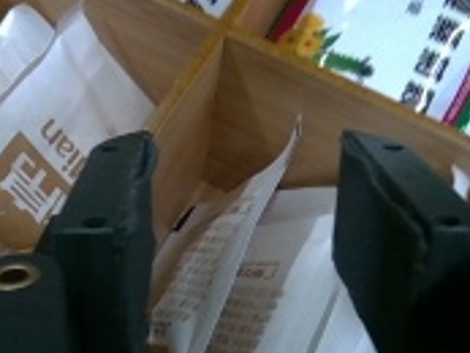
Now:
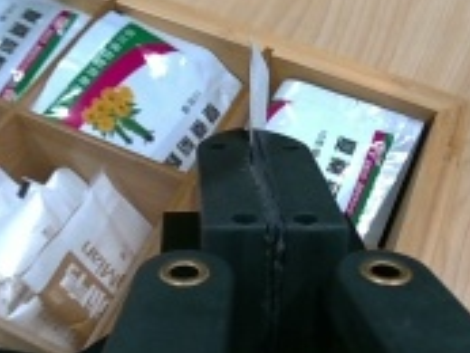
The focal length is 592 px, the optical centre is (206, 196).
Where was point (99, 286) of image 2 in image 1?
[66, 191]
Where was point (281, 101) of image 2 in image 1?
out of view
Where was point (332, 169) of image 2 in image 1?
[437, 35]
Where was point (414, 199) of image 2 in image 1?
out of view
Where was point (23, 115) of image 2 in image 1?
out of view
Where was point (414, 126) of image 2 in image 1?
out of view
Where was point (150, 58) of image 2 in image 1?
out of view
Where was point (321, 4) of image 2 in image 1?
out of view
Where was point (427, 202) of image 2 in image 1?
out of view
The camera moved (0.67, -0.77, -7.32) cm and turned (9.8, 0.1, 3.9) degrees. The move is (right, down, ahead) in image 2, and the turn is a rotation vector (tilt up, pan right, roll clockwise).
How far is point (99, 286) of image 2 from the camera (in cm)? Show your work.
Match in image 1: (66, 191)
Lens distortion: small
With the camera's turn undone = (66, 191) rotated by (-9.8, -0.1, -3.9) degrees = (66, 303)
Disparity in x = 66 − 99 = -33 px
Pixels from centre = 66 − 206 = -140 px
Depth = (focal length × move right − pixels from centre × move ahead) ÷ disparity = (592 × 0.67 − (-140) × (-7.32)) ÷ (-33) = (396.64 − 1024.8) ÷ (-33) = -628.16 ÷ (-33) = 19.0 cm
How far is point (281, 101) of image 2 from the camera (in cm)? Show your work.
Match in image 1: out of view, so can't triangulate
Depth ≈ 23.3 cm
